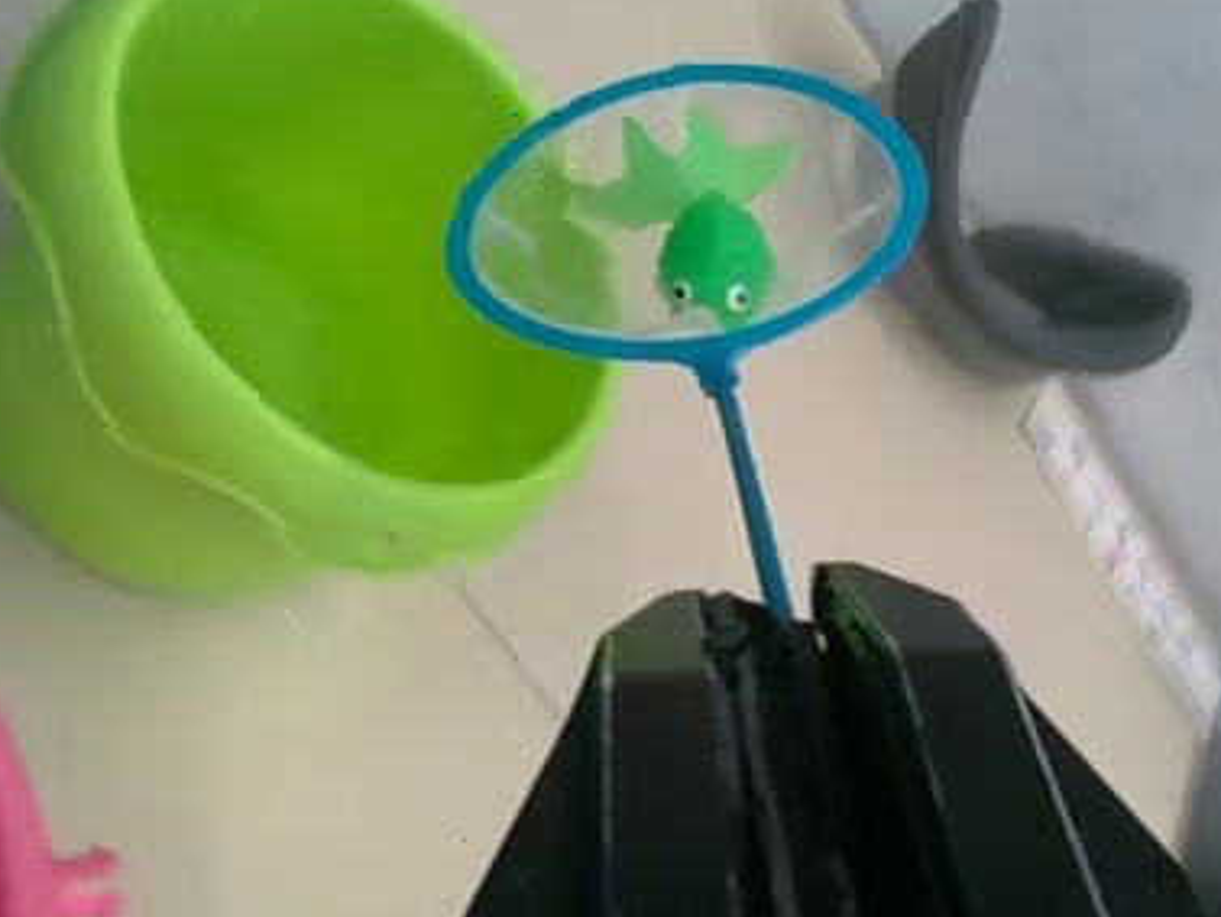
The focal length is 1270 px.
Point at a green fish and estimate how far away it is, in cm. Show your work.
Location: (714, 254)
Edges: (664, 241), (769, 275)
Span in the image = sqrt((769 - 664)**2 + (275 - 241)**2) = 110 px
Actual span ~ 1.7 cm
Distance = focal length * actual span / span in the image = 1270 * 1.7 / 110 = 19.6 cm
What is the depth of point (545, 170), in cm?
20.6
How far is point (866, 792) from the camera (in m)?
0.069
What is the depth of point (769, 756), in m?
0.072
